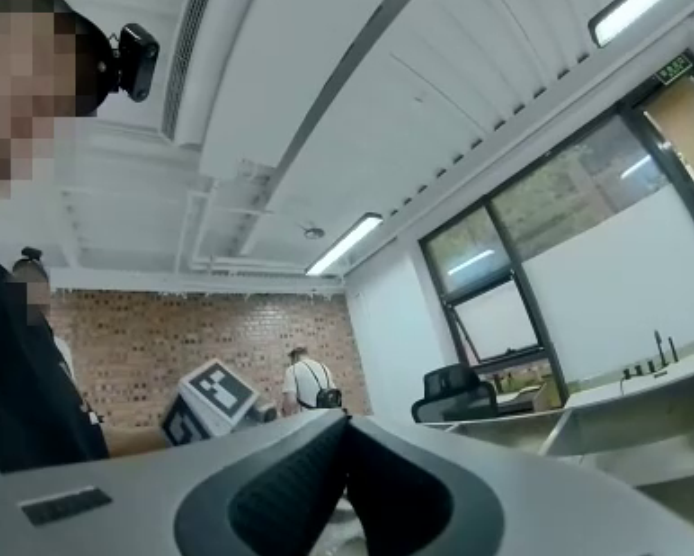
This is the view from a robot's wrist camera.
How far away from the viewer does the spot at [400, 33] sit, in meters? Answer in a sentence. The spot at [400, 33] has a depth from the camera of 1.135m.
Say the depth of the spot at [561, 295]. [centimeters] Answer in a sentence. From the lens, the spot at [561, 295] is about 180.3cm away.
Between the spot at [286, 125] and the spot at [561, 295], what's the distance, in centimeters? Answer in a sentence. The straight-line distance between the spot at [286, 125] and the spot at [561, 295] is 229.9cm.
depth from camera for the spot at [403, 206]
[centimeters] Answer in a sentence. Along the camera's viewing axis, the spot at [403, 206] is 256.3cm out.
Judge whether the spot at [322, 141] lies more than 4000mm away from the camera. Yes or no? no
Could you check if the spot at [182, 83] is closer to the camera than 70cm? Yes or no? no
